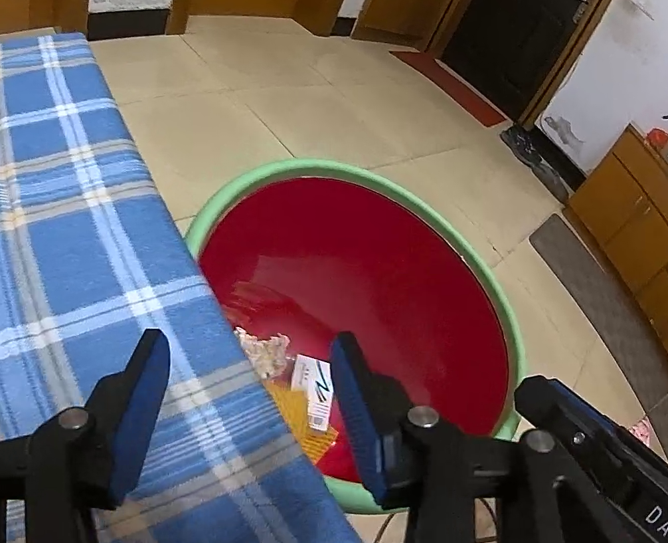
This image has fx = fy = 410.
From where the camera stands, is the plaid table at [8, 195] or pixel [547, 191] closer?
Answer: The plaid table at [8, 195], it seems.
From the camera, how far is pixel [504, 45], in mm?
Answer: Depth: 2232 mm.
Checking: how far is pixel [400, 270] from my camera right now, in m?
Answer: The camera is 0.37 m from pixel [400, 270].
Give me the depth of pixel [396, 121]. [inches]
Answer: Close to 65 in.
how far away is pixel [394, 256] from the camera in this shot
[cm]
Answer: Maybe 36 cm.
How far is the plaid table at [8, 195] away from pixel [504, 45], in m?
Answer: Roughly 2.84 m.
